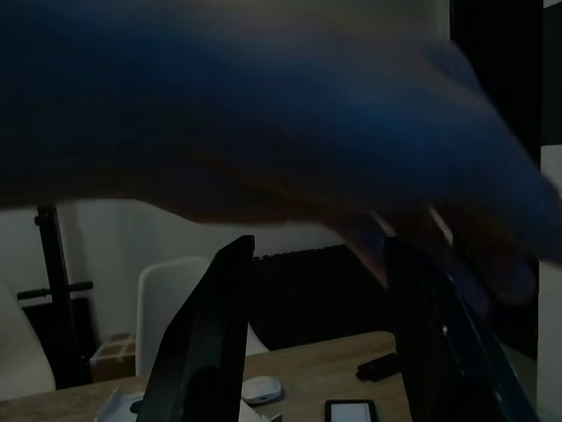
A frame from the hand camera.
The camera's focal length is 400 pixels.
<question>In this picture, how far from the camera is the surface at (428, 311)?</question>
<answer>0.077 m.</answer>
<question>Depth reading at the surface at (340, 415)?</question>
<answer>0.524 m.</answer>
<question>How far back from the surface at (505, 375) is the surface at (534, 170) along the optical axis?</question>
<answer>0.027 m.</answer>
<question>Okay, the surface at (390, 399) versus the surface at (504, 281): which one's closer to the camera?</question>
<answer>The surface at (504, 281).</answer>
<question>Check: the surface at (362, 370) nearer than 1 m to camera?</question>
<answer>Yes.</answer>
<question>what is distance between the surface at (504, 281) and the surface at (362, 370)</question>
<answer>0.559 m.</answer>
